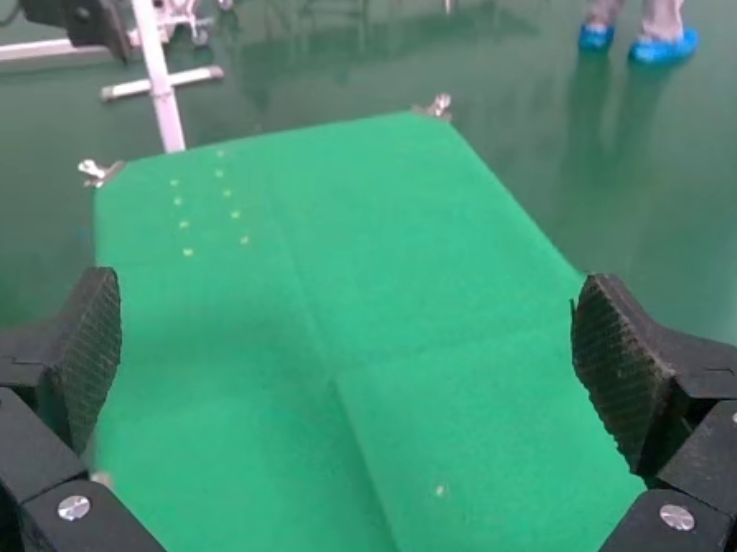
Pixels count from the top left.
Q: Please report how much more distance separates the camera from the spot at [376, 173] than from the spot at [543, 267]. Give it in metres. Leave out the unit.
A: 0.16
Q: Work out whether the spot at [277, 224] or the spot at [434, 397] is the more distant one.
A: spot at [277, 224]
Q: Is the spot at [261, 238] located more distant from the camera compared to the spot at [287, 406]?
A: yes
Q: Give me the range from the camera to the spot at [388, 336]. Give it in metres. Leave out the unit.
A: 0.75
